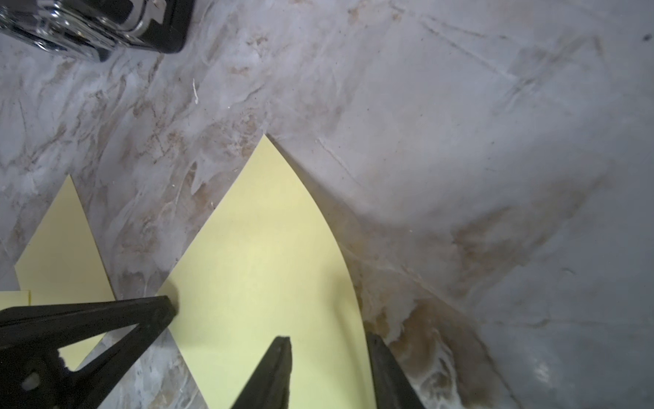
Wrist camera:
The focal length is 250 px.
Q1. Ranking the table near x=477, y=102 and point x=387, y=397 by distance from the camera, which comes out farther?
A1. table near x=477, y=102

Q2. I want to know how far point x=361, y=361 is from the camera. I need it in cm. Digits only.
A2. 12

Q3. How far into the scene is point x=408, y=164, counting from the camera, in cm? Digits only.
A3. 12

